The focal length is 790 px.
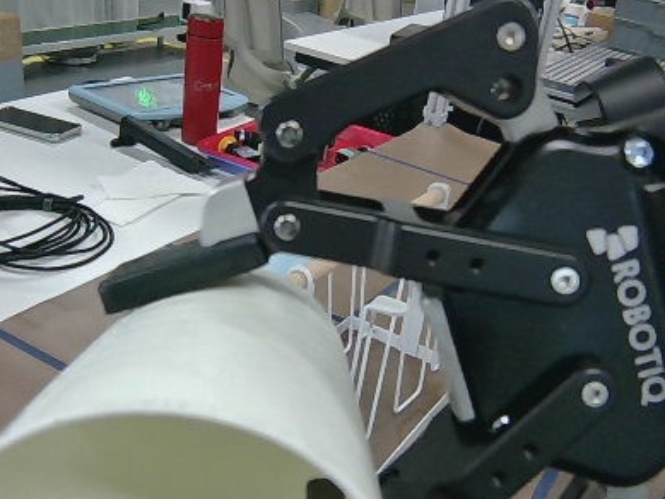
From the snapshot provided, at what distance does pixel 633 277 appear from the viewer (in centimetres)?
16.6

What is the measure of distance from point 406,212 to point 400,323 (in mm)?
639

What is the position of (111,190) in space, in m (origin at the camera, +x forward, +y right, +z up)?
(1.182, -0.331, 0.089)

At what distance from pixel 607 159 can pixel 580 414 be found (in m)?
0.053

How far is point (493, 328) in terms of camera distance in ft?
0.551

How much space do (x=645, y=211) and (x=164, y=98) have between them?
1.428 metres

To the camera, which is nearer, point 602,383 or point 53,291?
point 602,383

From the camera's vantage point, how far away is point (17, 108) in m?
1.421

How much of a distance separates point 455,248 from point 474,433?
44 mm

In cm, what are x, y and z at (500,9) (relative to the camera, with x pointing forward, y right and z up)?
(15.5, 3.3, 4.7)

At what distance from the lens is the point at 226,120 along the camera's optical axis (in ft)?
4.881

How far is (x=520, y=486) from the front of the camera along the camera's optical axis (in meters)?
0.169

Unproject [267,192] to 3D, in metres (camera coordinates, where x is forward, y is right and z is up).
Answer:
(0.163, -0.013, 0.012)

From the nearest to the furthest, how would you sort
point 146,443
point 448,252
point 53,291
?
point 448,252
point 146,443
point 53,291

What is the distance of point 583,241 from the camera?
165 mm

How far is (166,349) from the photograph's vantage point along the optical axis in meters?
0.144

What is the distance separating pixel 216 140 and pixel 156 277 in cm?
120.0

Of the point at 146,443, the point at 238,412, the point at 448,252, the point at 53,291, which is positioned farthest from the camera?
the point at 53,291

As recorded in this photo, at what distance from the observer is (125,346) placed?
150 millimetres

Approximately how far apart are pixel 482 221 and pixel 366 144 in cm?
125.6

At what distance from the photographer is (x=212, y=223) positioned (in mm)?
167

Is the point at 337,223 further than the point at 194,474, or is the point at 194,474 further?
the point at 194,474
